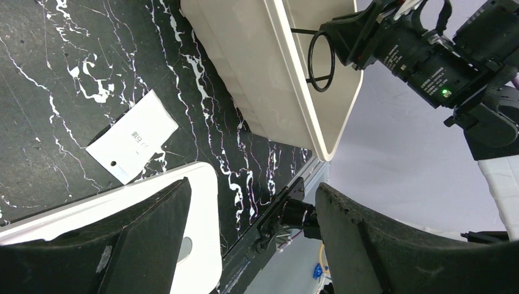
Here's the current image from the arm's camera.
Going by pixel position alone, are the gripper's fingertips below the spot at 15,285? no
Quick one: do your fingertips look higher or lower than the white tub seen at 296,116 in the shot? lower
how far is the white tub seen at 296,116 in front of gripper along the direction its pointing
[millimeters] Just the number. 163
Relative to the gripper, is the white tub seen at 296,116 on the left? no
